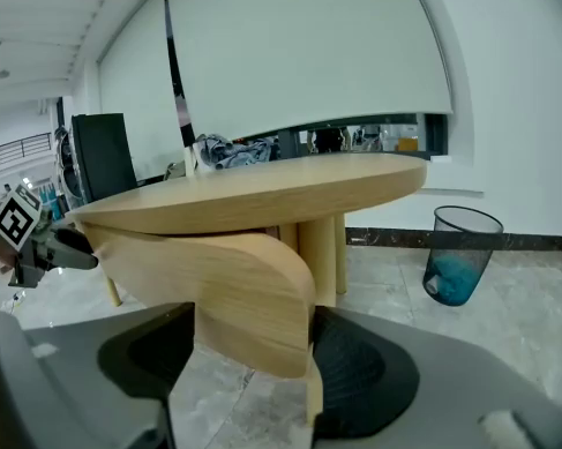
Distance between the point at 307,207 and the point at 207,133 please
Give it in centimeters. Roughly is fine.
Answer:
141 centimeters
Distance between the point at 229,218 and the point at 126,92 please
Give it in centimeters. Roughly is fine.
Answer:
245 centimeters
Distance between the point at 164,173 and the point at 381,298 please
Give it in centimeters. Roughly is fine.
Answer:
184 centimeters
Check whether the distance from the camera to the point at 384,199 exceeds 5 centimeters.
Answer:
yep
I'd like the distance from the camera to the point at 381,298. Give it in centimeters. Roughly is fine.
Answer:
53 centimeters
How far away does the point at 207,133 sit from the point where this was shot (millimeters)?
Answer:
1156 millimeters
